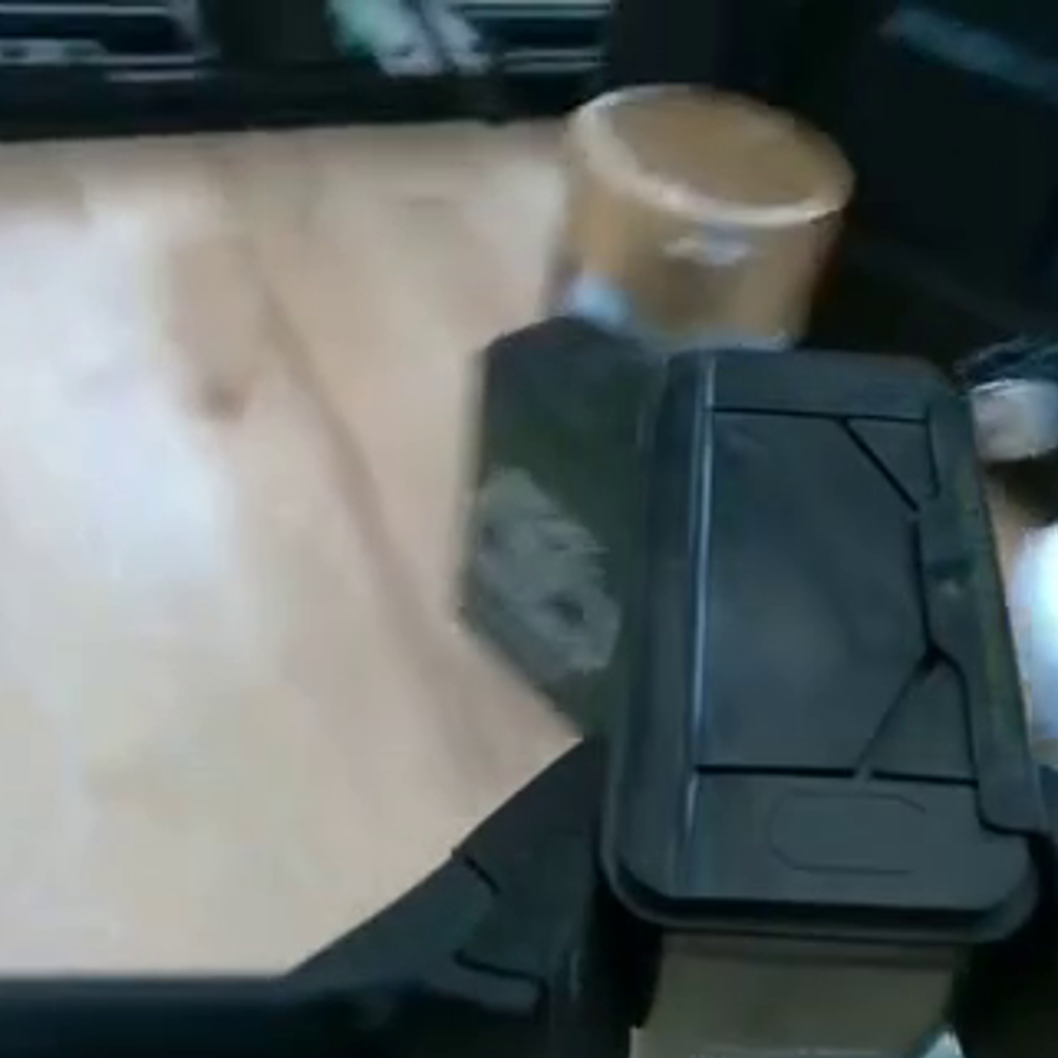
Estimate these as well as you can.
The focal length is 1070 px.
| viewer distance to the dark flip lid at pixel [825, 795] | 7.8 cm. |
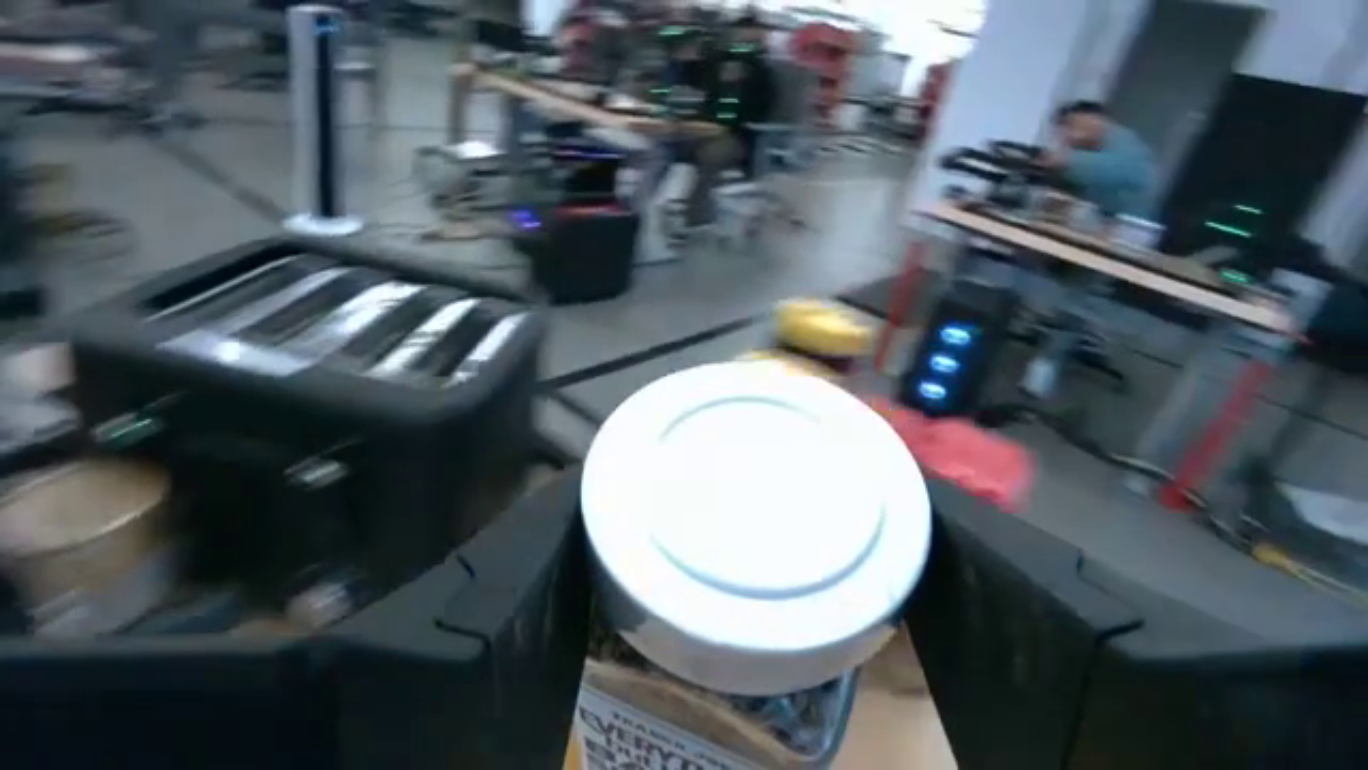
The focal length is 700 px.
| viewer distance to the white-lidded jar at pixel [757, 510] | 8.6 cm. |
